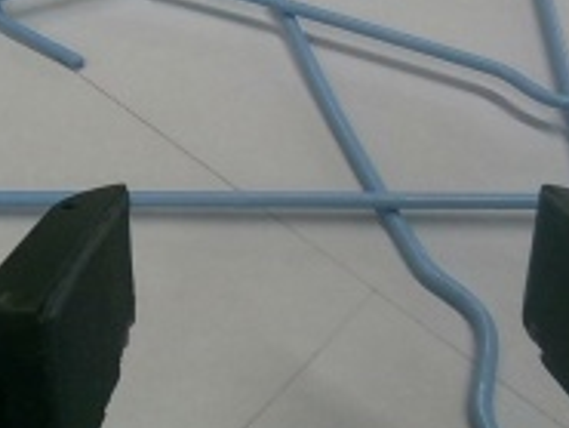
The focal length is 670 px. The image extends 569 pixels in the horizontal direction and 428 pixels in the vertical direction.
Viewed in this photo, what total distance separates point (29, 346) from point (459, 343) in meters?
0.115

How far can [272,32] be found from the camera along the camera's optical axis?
0.225m

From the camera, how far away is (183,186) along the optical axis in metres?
0.188

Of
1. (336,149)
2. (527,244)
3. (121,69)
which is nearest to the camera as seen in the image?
(527,244)

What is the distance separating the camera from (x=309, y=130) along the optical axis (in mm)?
199

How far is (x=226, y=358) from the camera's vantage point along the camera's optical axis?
15.8cm

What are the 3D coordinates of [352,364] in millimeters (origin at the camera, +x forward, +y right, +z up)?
(157, 16, -35)

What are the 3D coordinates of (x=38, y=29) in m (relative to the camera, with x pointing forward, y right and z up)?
(0.228, -0.085, 0.064)

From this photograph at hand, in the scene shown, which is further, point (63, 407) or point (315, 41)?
point (315, 41)

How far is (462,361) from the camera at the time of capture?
0.515 ft

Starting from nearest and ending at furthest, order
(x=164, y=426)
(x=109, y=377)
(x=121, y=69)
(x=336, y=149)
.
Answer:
(x=109, y=377) → (x=164, y=426) → (x=336, y=149) → (x=121, y=69)

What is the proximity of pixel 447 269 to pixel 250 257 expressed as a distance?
50 mm

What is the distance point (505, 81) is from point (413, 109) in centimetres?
3.2

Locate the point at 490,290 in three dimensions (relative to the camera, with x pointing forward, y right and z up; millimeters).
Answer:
(167, 51, -19)

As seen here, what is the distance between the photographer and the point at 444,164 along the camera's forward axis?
192mm

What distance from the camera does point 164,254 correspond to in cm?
17.5

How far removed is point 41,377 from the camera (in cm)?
6.9

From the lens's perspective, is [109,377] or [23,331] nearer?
[23,331]

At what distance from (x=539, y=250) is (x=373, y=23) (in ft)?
0.472

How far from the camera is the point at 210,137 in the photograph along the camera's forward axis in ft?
0.651

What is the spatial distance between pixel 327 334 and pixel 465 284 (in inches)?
1.48

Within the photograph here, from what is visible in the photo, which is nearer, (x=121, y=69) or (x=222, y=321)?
(x=222, y=321)

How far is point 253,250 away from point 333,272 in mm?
22
